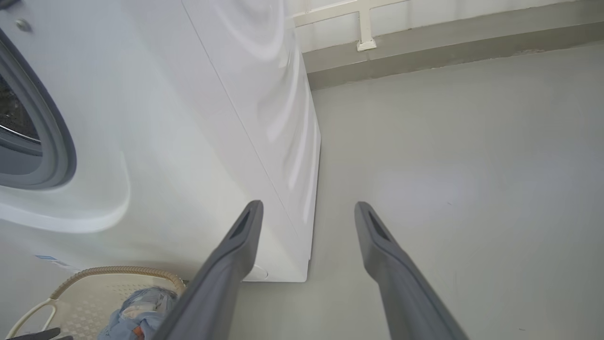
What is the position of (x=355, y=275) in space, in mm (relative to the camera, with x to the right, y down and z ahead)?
(91, 177, 390)

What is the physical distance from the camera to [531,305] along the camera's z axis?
0.974ft

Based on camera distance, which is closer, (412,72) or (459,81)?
(459,81)

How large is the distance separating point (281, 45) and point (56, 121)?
288 millimetres

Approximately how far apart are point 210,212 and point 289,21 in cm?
38.1

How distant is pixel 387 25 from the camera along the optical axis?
898 mm

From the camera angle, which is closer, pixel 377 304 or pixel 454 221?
pixel 377 304

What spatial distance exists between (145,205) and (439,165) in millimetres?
534

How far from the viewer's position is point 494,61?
725 mm

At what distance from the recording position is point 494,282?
0.329 m

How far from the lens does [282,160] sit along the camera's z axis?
1.042 feet

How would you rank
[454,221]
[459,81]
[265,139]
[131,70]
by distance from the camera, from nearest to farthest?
1. [131,70]
2. [265,139]
3. [454,221]
4. [459,81]

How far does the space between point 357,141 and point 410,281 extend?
0.585 metres

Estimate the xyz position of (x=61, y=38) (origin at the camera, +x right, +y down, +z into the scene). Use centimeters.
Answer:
(-13.8, -7.5, 12.5)

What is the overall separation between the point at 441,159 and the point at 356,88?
0.431 meters

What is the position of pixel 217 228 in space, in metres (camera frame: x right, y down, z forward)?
(-0.097, 0.068, 0.270)

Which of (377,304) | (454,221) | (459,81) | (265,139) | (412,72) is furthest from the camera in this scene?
(412,72)

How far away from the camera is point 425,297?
0.205ft

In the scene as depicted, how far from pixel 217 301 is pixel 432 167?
542 millimetres

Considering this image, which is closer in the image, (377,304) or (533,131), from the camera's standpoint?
(377,304)

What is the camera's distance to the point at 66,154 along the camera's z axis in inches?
9.11

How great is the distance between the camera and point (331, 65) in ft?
2.747

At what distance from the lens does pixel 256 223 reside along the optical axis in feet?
0.299
